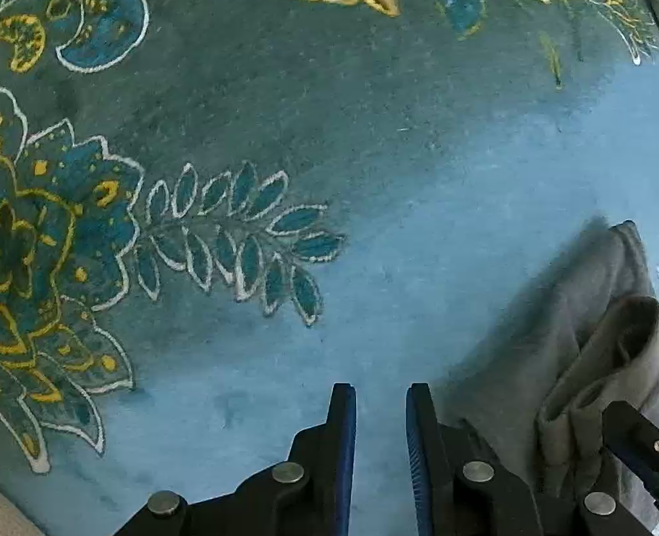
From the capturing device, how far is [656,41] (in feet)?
0.802

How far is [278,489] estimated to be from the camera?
69 millimetres

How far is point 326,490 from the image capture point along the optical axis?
0.071 m

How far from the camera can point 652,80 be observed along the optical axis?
0.758 ft

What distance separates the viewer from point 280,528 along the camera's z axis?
6.1cm

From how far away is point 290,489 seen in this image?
6.9 centimetres
